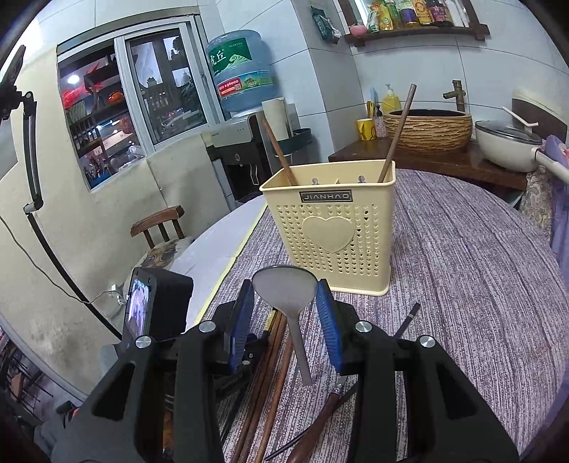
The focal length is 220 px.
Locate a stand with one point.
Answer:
(32, 154)

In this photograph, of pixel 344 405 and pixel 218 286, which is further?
pixel 218 286

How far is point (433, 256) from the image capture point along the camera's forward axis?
10.81 inches

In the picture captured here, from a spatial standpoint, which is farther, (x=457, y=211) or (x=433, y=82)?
(x=433, y=82)

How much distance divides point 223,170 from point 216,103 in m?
0.37

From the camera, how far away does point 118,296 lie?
738 mm

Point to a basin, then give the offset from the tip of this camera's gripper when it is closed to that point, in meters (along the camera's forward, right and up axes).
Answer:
[430, 129], offset (0.413, 0.473, 0.362)

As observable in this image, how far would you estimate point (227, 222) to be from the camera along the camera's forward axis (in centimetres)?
55.6

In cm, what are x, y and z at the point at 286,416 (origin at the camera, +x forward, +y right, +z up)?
(15.7, 0.1, -18.3)

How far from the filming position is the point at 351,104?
92.9 centimetres

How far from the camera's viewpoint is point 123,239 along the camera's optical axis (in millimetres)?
784

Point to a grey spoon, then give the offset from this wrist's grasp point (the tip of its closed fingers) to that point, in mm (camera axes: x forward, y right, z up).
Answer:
(285,288), offset (-1, -1, 1)

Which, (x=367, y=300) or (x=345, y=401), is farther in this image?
(x=367, y=300)

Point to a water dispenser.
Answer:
(241, 150)

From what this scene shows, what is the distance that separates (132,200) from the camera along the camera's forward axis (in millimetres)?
789

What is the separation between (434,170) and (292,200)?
61.0 centimetres

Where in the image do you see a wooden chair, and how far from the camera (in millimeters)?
(160, 224), 800 millimeters

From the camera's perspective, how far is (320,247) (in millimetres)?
250

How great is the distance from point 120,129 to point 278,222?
109.7cm

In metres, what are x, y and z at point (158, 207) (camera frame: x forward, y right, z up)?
(0.880, -0.580, 0.104)

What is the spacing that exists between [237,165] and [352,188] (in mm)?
926

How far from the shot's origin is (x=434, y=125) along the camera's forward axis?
526 mm
